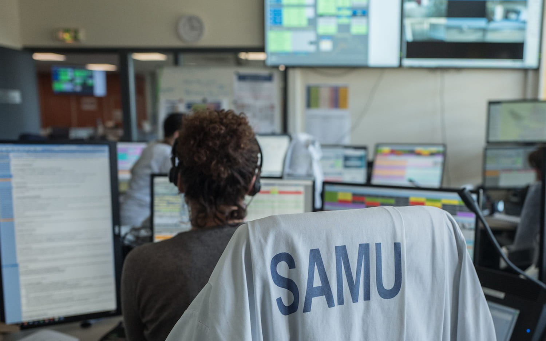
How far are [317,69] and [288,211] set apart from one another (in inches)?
107

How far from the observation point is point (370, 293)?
2.18 ft

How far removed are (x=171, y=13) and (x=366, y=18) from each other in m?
1.82

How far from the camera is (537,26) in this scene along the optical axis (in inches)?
146

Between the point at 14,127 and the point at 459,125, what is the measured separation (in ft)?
14.2

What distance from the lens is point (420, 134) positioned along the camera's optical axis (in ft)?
13.2

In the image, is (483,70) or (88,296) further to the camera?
(483,70)

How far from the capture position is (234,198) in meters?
1.05

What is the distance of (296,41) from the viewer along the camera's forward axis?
3797 millimetres

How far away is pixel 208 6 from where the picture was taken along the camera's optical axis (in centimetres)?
386

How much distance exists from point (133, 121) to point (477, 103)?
340 cm

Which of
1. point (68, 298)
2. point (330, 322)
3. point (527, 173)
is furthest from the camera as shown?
point (527, 173)

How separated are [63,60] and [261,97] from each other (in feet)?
22.4

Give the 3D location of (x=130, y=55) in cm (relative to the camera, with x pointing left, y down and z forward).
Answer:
(138, -112, 393)

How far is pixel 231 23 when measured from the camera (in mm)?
3859

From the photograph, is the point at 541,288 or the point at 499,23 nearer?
the point at 541,288

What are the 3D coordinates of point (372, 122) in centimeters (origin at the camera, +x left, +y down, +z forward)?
(-99, -48, 405)

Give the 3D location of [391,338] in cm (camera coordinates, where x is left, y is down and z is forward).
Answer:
(-20, 28, 68)

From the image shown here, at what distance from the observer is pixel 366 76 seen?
3.99m

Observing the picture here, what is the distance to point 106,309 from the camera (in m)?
1.27

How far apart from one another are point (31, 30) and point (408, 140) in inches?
150

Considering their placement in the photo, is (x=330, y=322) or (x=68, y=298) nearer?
(x=330, y=322)

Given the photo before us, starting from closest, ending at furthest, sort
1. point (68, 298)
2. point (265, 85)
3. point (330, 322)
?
point (330, 322) → point (68, 298) → point (265, 85)
